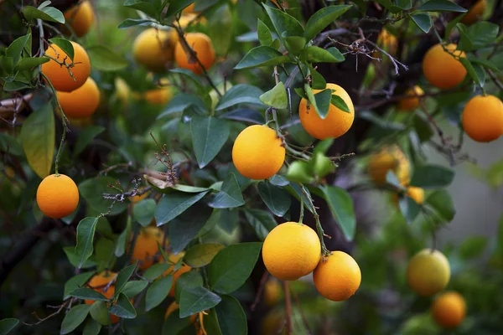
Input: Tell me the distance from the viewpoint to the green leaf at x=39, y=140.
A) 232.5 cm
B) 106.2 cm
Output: B) 106.2 cm
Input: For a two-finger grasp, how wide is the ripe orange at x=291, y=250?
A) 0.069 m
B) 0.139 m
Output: A) 0.069 m
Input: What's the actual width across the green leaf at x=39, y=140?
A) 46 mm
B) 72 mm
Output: A) 46 mm
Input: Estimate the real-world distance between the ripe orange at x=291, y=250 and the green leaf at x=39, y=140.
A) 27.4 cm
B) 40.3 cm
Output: B) 40.3 cm
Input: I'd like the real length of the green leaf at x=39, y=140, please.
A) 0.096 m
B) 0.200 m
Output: A) 0.096 m
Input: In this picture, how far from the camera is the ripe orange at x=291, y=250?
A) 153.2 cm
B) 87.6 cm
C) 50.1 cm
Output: B) 87.6 cm
